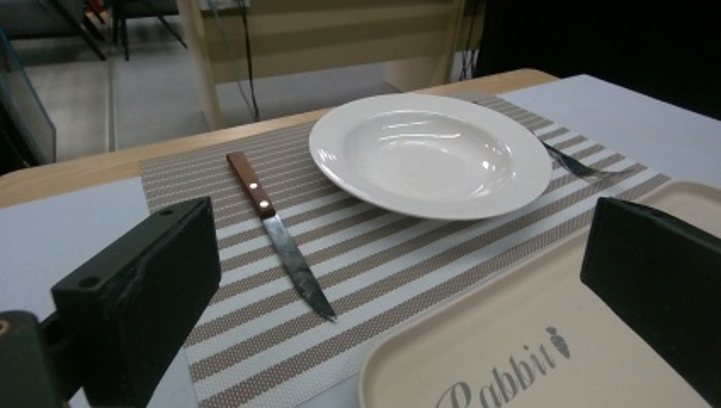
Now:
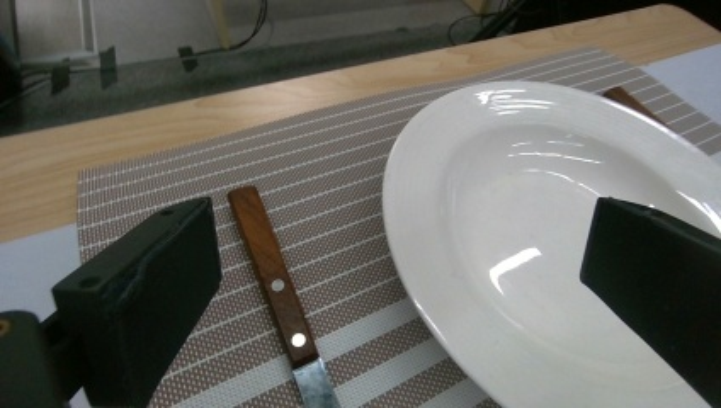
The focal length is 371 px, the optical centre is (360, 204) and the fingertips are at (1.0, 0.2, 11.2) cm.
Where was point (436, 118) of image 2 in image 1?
[339, 113]
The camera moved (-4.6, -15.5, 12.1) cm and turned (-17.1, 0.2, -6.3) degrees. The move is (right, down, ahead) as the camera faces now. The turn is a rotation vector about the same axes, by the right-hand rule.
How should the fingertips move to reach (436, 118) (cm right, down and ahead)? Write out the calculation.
Match in image 1: (339, 113)
Lens distortion: small
With the camera's turn undone = (339, 113) rotated by (17.1, -0.2, 6.3) degrees = (353, -20)
Disparity in y = -20 - 118 = -138 px
Pixels from centre = -20 - 204 = -224 px
Depth = (focal length · move down - pixels from centre · move ahead) / disparity = (371 · (-15.5) - (-224) · 12.1) / (-138) = (-5750.5 - (-2710.4)) / (-138) = -3040.1 / (-138) = 22.0 cm
Right of the camera = (x - centre x) · depth / focal length = (436 - 360) · 22.0 / 371 = 4.5 cm
Down from the camera = (y - centre y) · depth / focal length = (118 - 204) · 22.0 / 371 = -5.1 cm
From the fingertips = (right, down, depth) - fingertips = (4.5, -5.1, 22.0) - (1.0, 0.2, 11.2) = (3.5, -5.3, 10.8) cm
Between the fingers? no
